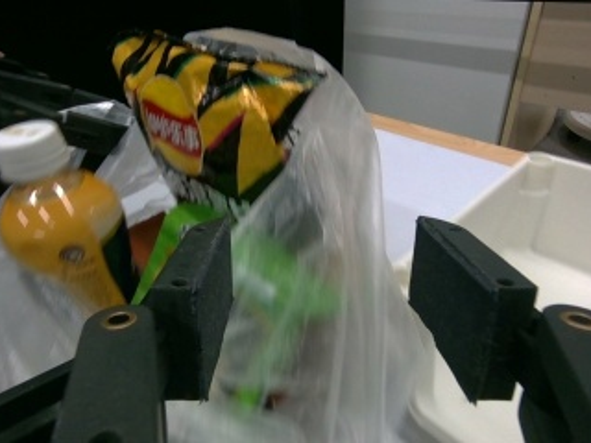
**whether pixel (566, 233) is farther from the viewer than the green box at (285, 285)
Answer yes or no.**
yes

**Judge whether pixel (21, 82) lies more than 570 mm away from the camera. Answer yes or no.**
no

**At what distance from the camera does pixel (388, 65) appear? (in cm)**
about 156.1 cm

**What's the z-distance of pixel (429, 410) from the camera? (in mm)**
about 207 mm

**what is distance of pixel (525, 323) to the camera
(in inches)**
about 2.8 in

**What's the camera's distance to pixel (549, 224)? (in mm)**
about 315 mm

